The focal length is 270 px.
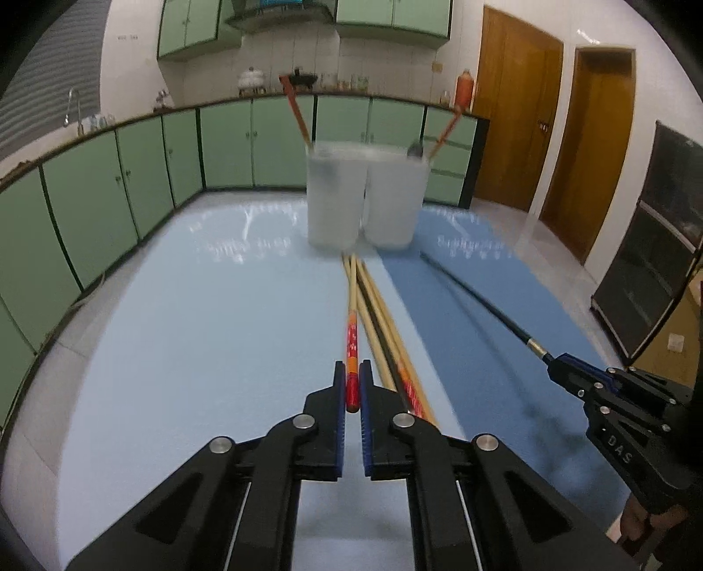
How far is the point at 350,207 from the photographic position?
0.999 ft

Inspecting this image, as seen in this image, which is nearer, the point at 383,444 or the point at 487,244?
the point at 383,444

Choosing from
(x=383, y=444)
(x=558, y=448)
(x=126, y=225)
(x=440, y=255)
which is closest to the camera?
(x=383, y=444)

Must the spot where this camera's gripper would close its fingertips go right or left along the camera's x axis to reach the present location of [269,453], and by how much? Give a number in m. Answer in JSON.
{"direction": "left", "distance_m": 0.022}

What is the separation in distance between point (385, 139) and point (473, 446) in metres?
1.89

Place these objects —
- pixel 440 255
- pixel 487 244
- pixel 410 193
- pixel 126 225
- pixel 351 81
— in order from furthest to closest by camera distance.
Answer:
pixel 351 81 > pixel 126 225 > pixel 487 244 > pixel 440 255 > pixel 410 193

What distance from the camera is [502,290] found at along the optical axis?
307 mm

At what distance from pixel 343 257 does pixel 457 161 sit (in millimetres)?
1758

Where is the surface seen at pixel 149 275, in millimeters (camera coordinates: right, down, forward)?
(-255, -29, 269)

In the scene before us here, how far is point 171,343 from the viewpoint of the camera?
20.2cm

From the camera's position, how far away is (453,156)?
1.59 m

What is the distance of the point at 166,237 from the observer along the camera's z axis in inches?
13.30

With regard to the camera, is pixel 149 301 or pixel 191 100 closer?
pixel 149 301

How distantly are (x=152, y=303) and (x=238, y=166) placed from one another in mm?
1937

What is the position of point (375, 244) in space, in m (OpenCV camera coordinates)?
(0.032, -0.072, 0.352)

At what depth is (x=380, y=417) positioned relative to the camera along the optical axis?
0.08 metres

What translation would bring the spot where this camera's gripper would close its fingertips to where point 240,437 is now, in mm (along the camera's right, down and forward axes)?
(-74, 58, 23)

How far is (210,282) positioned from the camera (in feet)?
0.88

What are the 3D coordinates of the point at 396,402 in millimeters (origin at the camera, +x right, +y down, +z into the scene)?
(16, 37, 90)

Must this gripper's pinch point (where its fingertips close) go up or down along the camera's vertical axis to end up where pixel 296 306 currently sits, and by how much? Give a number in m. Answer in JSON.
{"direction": "up", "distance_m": 0.027}

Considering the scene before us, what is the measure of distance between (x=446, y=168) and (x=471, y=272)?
1685mm

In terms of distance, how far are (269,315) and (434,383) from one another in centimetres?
15.7

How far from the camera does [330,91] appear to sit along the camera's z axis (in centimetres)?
139.2

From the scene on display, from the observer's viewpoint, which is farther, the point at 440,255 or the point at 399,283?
the point at 440,255

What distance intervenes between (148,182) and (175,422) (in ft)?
5.54

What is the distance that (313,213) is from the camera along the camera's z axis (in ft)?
1.01

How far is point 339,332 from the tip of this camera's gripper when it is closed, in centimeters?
10.4
